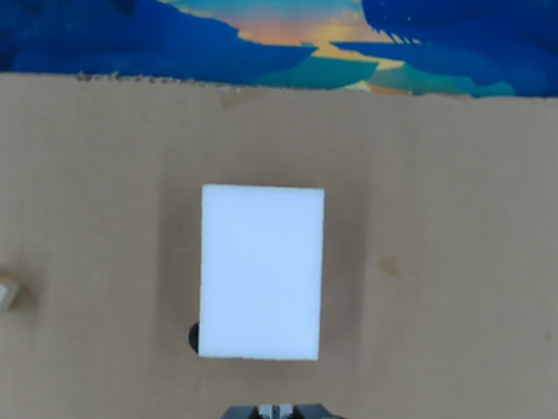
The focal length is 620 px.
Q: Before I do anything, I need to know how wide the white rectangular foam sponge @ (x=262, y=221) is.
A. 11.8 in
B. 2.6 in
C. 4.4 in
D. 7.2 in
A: B. 2.6 in
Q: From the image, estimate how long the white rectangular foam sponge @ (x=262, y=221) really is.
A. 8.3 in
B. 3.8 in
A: B. 3.8 in
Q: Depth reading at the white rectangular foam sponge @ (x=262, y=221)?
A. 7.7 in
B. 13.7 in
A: B. 13.7 in
